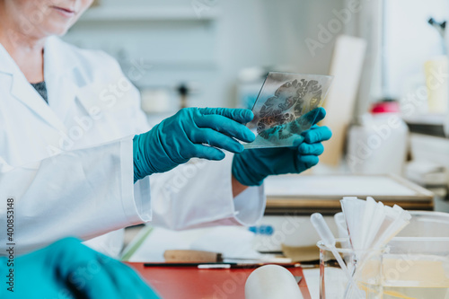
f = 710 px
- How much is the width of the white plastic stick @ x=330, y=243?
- A gripper closing on the white plastic stick @ x=330, y=243 needs an opening of about 1.2 cm.
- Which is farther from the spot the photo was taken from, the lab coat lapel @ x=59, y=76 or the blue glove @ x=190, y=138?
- Between the lab coat lapel @ x=59, y=76 and the blue glove @ x=190, y=138, the more distant from the lens is the lab coat lapel.
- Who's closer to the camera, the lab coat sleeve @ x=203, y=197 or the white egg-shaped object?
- Checking the lab coat sleeve @ x=203, y=197 against the white egg-shaped object, the one with less depth is the white egg-shaped object.
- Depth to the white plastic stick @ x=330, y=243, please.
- In this image, the depth of the white plastic stick @ x=330, y=243 is roughly 87.8 cm.
